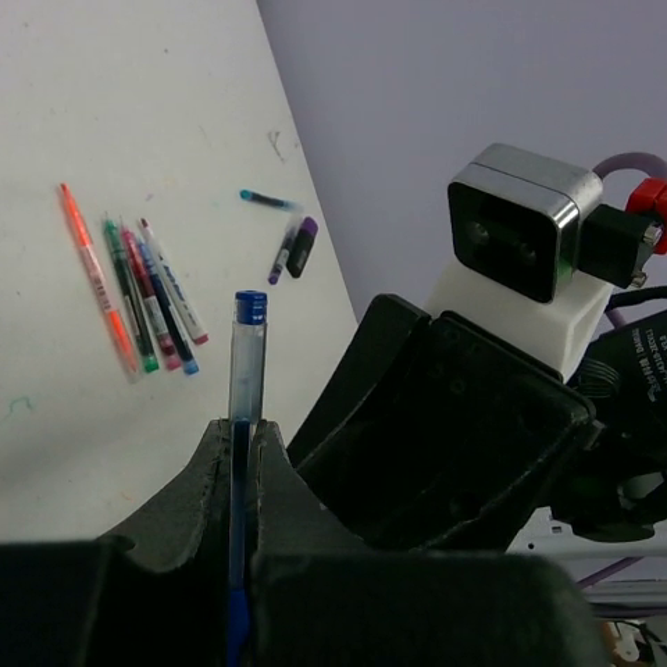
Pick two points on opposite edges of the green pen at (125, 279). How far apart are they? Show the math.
Actual size ~ 11.6 cm
Edge pixels: (109, 220), (151, 372)
Apparent size = sqrt((151 - 109)**2 + (372 - 220)**2) = 158 px
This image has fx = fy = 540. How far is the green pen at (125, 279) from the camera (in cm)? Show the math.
Distance = focal length * actual size / apparent size = 540 * 11.6 / 158 = 39.6 cm
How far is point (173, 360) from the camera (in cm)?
42.4
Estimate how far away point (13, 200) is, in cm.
33.6
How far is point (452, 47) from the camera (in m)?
0.721
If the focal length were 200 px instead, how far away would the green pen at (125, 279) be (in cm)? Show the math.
Distance = focal length * actual size / apparent size = 200 * 11.6 / 158 = 14.7 cm
